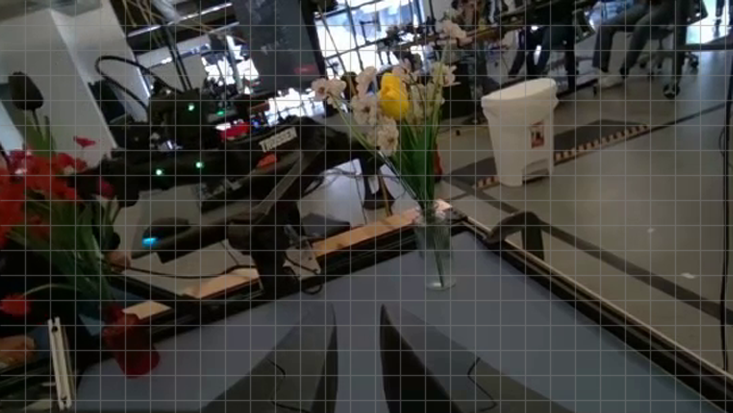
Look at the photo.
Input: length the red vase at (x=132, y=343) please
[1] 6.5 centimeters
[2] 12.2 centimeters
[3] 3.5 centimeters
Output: [2] 12.2 centimeters
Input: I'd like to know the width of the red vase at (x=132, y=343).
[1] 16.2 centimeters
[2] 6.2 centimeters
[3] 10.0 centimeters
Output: [2] 6.2 centimeters
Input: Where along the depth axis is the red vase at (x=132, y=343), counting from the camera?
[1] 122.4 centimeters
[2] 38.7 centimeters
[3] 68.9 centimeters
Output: [3] 68.9 centimeters
